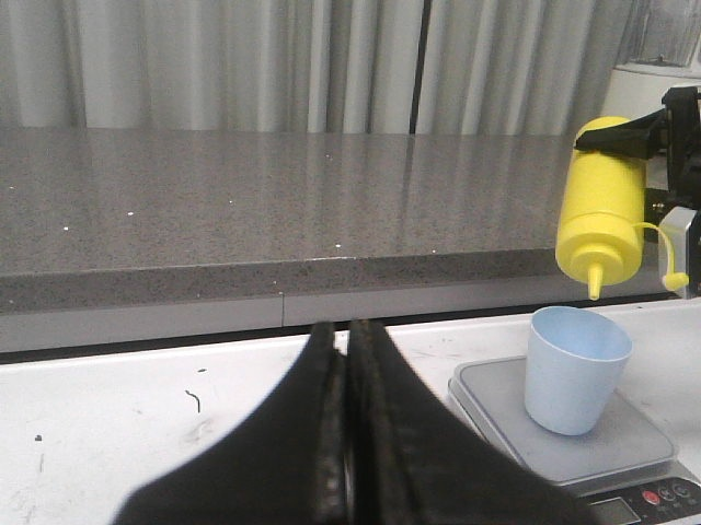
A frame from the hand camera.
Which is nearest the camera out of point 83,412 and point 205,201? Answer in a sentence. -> Between point 83,412 and point 205,201, the one that comes first in depth is point 83,412.
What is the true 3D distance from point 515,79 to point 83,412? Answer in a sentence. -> The 3D distance between point 515,79 and point 83,412 comes to 1.132 m.
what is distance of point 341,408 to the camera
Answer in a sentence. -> In camera coordinates, point 341,408 has a depth of 0.093 m.
